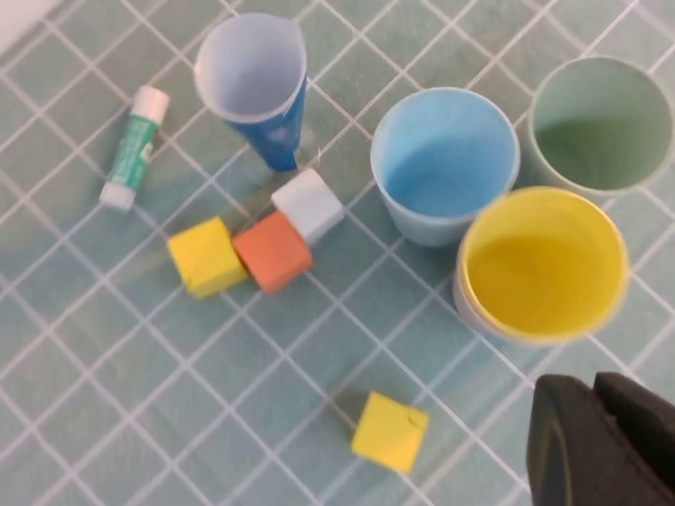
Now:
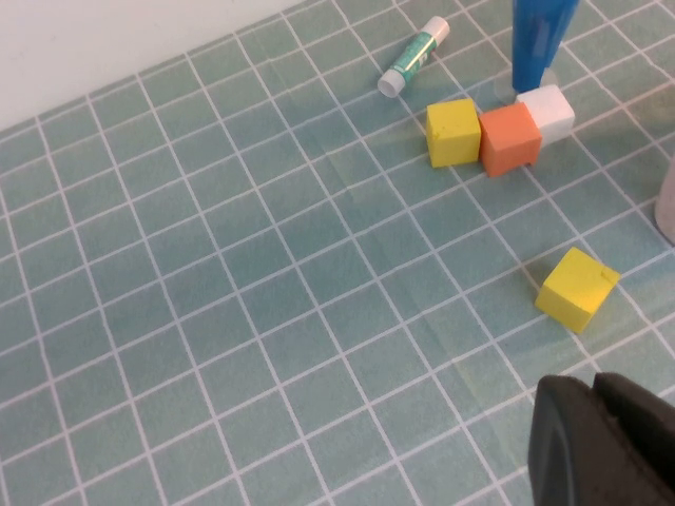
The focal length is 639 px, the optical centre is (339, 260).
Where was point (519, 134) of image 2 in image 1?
[284, 258]
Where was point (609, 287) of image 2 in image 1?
[419, 432]
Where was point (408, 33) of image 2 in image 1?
[119, 107]
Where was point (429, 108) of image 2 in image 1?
[171, 243]
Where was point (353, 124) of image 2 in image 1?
[89, 260]
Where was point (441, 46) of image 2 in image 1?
[165, 122]
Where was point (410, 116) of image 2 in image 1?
[155, 231]
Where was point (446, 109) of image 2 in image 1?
[191, 240]
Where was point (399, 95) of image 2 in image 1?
[133, 206]
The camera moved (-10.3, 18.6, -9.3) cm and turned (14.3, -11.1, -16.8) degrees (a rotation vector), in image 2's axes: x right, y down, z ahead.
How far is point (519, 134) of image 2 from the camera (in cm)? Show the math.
Same point in image 1: (284, 258)
Lens distortion: small
With the camera's turn undone = (284, 258) rotated by (-14.3, 11.1, 16.8) degrees = (386, 421)
Shift in y = 421 - 134 = 287 px
Pixels from centre = 421 - 260 = 161 px
Depth = (focal length * move down - pixels from centre * move ahead) / shift = (639 * 18.6 - 161 * (-9.3)) / 287 = (11885.4 - (-1497.3)) / 287 = 13382.7 / 287 = 46.6 cm
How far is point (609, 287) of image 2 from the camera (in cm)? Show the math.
Same point in image 1: (419, 432)
Lens distortion: small
With the camera's turn undone = (419, 432) rotated by (-14.3, 11.1, 16.8) degrees = (477, 668)
Shift in y = 668 - 287 = 381 px
Pixels from centre = 668 - 260 = 408 px
Depth = (focal length * move down - pixels from centre * move ahead) / shift = (639 * 18.6 - 408 * (-9.3)) / 381 = (11885.4 - (-3794.4)) / 381 = 15679.8 / 381 = 41.2 cm
